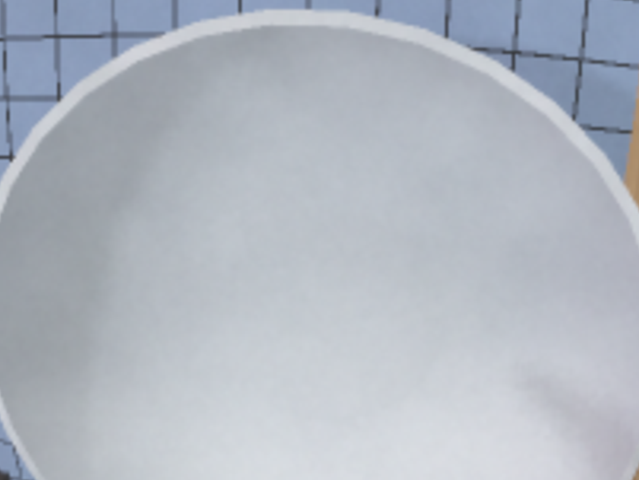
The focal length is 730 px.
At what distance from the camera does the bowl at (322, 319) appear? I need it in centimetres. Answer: ~20.1 cm
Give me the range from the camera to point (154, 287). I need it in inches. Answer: ~8.0 in
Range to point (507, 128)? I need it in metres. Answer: ~0.156 m
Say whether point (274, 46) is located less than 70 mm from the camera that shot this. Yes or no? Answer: no
